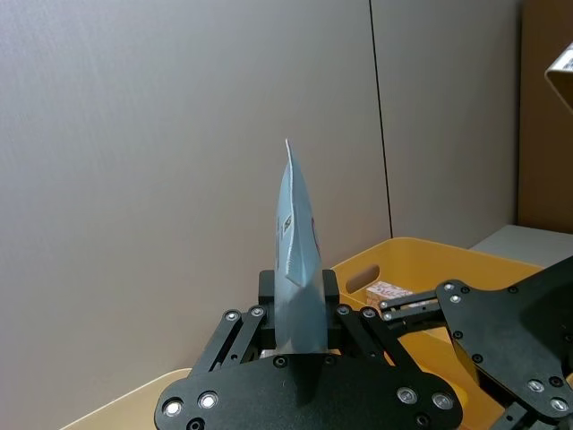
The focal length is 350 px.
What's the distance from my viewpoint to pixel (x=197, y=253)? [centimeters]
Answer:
The depth is 42.9 centimeters.
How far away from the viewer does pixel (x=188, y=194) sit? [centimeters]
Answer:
The camera is 41.2 centimeters from pixel (x=188, y=194).
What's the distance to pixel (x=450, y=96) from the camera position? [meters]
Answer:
Approximately 0.666 meters.
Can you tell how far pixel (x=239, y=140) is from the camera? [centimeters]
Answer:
It's roughly 43.7 centimeters from the lens.
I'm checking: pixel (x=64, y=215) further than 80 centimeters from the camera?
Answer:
No.
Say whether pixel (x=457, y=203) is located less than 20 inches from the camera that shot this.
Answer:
No.
